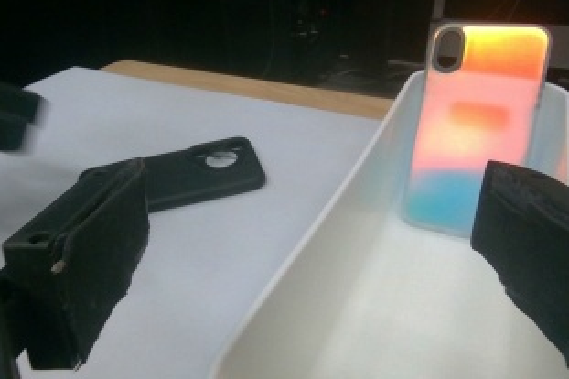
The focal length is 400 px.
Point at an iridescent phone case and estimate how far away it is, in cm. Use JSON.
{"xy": [487, 59], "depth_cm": 26.7}
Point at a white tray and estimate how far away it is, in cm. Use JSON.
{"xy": [385, 304], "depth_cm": 23.9}
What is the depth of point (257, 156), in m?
0.370
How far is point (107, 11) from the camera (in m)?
1.444
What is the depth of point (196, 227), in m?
0.309
